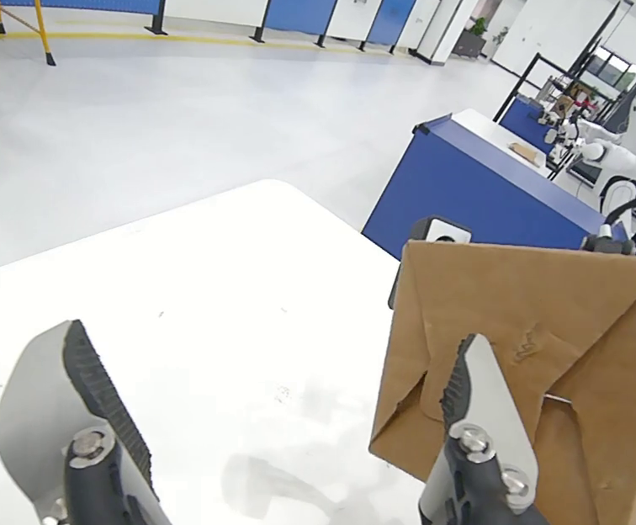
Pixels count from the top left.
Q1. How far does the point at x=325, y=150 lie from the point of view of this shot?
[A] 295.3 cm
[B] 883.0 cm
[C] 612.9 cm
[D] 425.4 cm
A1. [A] 295.3 cm

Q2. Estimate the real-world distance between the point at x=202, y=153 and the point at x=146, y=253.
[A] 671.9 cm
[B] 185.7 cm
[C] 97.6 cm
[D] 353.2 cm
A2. [B] 185.7 cm

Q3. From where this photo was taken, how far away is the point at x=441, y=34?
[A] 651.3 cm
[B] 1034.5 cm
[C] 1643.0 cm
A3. [A] 651.3 cm

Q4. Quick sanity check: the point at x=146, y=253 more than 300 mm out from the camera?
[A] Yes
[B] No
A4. [A] Yes

